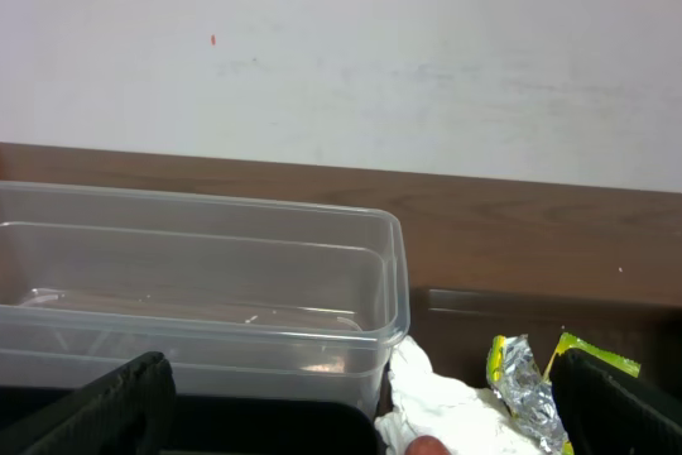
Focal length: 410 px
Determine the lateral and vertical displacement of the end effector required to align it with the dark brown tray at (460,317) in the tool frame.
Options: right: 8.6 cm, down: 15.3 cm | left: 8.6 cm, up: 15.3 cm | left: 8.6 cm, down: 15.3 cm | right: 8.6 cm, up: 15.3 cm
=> right: 8.6 cm, down: 15.3 cm
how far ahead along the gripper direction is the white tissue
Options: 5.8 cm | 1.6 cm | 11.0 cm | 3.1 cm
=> 11.0 cm
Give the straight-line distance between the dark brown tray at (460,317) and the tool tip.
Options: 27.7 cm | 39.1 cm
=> 27.7 cm
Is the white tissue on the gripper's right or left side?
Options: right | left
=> right
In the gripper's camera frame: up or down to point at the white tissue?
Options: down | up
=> down
